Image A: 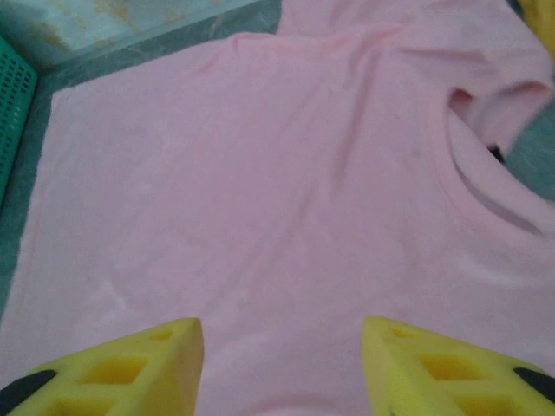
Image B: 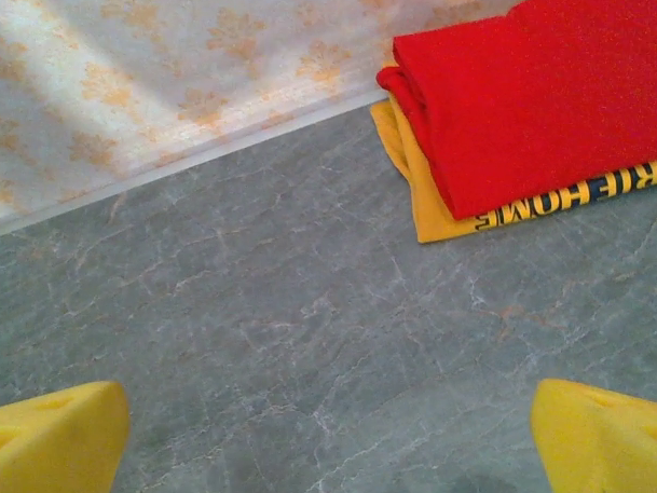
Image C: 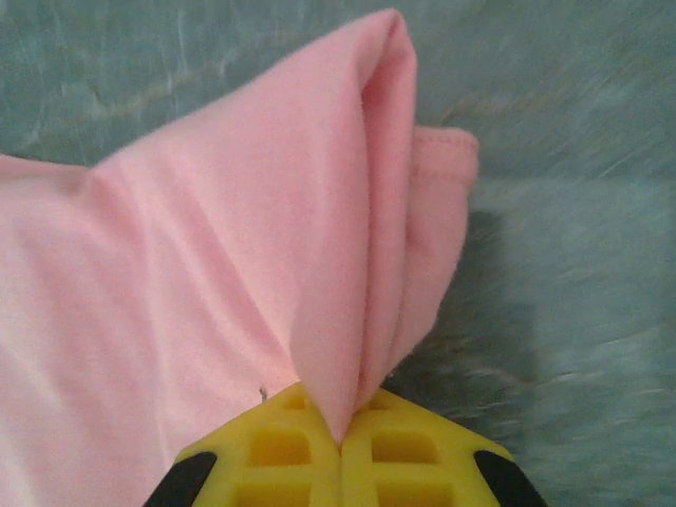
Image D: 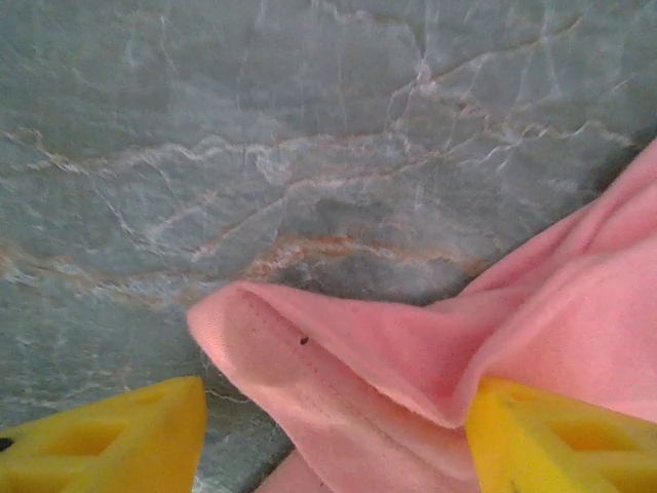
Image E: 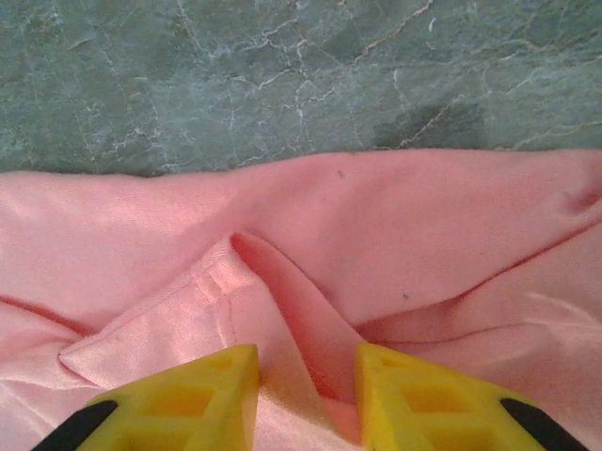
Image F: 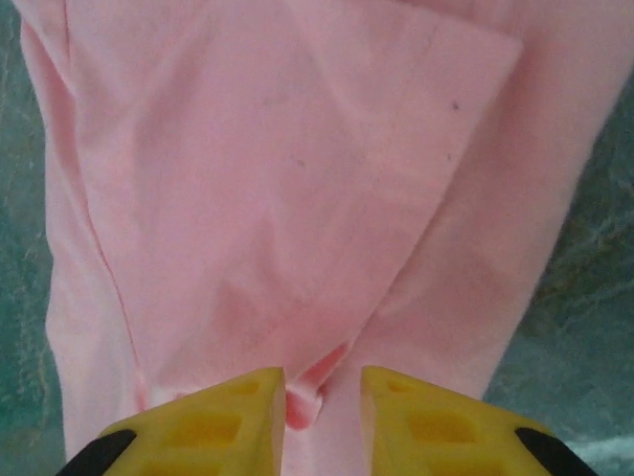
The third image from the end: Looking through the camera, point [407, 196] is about 10.8 centimetres away.
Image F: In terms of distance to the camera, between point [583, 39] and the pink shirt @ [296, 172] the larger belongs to the pink shirt @ [296, 172].
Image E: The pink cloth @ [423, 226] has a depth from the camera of 9.7 centimetres.
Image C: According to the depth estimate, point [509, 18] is 12.8 centimetres from the camera.
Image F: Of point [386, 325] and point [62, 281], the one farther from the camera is point [62, 281].
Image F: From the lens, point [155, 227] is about 15.8 centimetres away.
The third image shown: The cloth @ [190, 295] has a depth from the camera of 13.6 centimetres.
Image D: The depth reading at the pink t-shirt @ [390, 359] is 9.8 centimetres.
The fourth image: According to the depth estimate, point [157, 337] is 10.9 centimetres from the camera.
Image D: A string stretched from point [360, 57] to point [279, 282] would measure 6.5 centimetres.
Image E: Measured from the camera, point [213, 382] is 7.0 centimetres away.
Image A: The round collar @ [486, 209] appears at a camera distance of 24.2 centimetres.
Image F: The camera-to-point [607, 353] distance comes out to 9.7 centimetres.
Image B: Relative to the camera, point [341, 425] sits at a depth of 29.3 centimetres.
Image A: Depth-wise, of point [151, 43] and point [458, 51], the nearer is point [458, 51].
